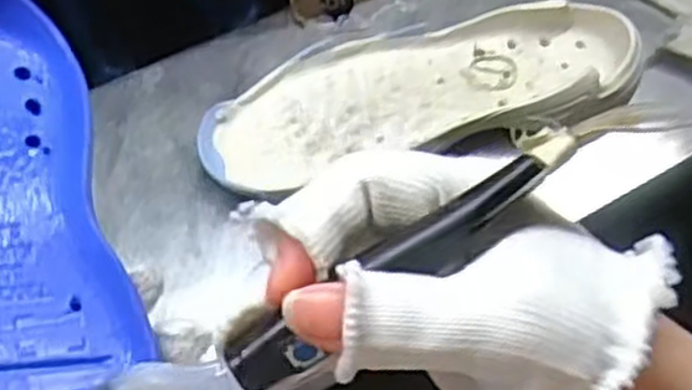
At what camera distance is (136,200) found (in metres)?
0.561

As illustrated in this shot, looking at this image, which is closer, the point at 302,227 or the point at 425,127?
the point at 302,227

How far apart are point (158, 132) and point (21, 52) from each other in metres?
0.236

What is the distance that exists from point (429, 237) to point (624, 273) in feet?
0.182

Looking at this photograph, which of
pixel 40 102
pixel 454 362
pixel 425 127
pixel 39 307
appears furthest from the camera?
pixel 425 127

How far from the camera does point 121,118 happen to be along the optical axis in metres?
0.589

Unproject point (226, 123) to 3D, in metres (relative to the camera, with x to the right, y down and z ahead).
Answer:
(-0.074, -0.045, 0.567)

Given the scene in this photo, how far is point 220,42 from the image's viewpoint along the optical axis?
62.8cm

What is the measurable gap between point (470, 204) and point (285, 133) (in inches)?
13.03

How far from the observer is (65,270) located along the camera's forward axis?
31.3 centimetres

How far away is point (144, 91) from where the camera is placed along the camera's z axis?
600 mm

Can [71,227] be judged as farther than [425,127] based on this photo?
No

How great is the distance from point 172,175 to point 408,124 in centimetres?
15.2

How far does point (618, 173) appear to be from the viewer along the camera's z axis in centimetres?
57.8

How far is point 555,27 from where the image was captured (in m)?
0.599

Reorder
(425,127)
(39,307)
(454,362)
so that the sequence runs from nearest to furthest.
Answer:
(454,362) → (39,307) → (425,127)

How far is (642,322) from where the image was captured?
0.239 meters

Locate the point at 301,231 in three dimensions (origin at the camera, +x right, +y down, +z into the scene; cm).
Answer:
(-1.2, 1.0, 23.9)

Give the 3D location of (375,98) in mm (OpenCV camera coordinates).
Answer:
(19, -62, 585)

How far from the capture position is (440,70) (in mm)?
592

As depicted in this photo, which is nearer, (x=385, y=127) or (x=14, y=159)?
(x=14, y=159)

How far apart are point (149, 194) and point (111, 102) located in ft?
0.243

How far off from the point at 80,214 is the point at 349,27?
347 millimetres
